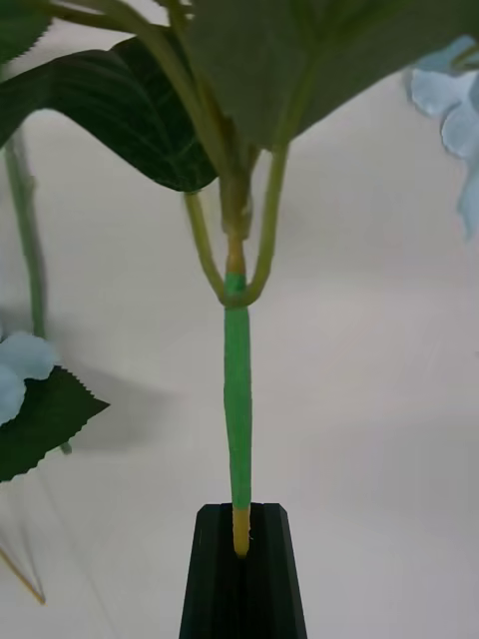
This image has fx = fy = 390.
1. is the camera less than 33 cm away from the point at x=451, y=322
A: No
B: Yes
B
2. is the camera less than 40 cm away from the point at x=319, y=203
A: No
B: Yes
B
3. is the camera less than 33 cm away from the point at x=421, y=90
A: No
B: Yes
B
4. is the camera less than 60 cm away from the point at x=151, y=623
A: No
B: Yes
B
